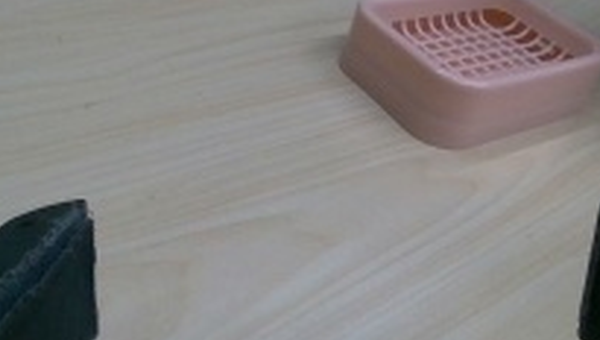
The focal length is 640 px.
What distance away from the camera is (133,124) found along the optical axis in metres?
0.262

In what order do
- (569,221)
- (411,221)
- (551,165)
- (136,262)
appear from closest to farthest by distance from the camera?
(136,262), (411,221), (569,221), (551,165)

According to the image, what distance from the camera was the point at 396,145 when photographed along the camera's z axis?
289 millimetres

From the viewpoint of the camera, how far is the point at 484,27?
363 mm

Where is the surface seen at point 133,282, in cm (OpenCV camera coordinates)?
(-5.4, 3.6, 20.3)

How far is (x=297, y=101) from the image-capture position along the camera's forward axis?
29.8 cm

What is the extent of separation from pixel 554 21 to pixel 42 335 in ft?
1.111

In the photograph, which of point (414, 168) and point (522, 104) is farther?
point (522, 104)

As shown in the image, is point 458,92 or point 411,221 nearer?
point 411,221

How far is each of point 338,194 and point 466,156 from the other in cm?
7.4

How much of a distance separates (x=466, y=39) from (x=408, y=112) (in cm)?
7.7

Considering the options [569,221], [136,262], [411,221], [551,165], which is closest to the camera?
[136,262]

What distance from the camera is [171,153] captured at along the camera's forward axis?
0.831ft

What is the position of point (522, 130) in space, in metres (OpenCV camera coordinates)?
(0.110, -0.019, 0.318)

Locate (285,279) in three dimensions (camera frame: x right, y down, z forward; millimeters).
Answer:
(-5, 38, 216)

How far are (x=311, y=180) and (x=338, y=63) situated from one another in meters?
0.095

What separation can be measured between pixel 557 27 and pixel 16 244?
0.333 metres

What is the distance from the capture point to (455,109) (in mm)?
282

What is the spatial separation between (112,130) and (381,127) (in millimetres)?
121

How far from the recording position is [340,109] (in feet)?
0.984

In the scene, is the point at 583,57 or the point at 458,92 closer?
the point at 458,92

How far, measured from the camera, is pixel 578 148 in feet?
1.045

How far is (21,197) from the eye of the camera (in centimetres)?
22.0
